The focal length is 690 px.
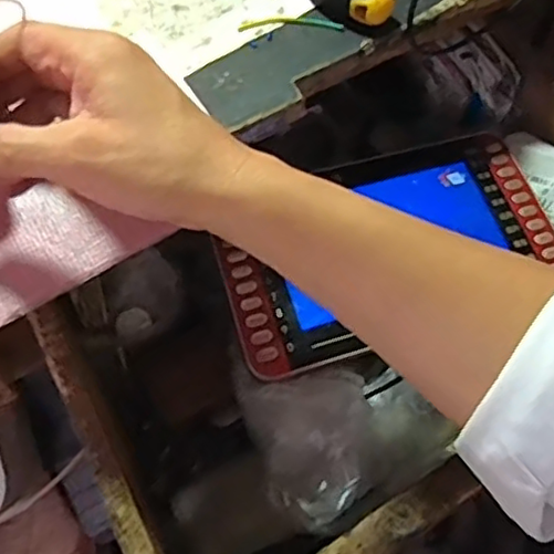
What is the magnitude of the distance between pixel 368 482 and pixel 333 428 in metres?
0.047

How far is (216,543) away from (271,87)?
0.851ft

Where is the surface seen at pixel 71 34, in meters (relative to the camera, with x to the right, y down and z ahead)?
(-0.093, -0.110, 0.304)

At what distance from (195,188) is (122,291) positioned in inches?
7.53

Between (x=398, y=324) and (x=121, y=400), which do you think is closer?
(x=398, y=324)

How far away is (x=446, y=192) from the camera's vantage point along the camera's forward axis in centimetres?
48.3

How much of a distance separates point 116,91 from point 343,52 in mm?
154

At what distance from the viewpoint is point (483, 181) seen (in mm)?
484

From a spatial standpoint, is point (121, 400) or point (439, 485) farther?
point (121, 400)

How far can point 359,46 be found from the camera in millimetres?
398

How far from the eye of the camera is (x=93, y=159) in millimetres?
283

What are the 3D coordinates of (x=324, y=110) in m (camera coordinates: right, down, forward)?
(0.039, -0.136, 0.550)

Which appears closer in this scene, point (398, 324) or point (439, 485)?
point (398, 324)

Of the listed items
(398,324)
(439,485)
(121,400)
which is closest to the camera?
(398,324)

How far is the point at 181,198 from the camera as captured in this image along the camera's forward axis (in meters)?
0.299

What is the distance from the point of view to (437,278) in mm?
299

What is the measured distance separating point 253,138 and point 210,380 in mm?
169

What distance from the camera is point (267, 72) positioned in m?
0.389

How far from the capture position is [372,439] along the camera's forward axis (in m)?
0.422

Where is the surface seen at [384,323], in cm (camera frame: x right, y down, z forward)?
(4.7, 1.9, 31.1)

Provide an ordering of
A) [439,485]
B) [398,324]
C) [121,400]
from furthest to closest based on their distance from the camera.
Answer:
1. [121,400]
2. [439,485]
3. [398,324]

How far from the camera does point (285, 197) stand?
30.2 centimetres

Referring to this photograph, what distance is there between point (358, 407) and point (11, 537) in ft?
2.190
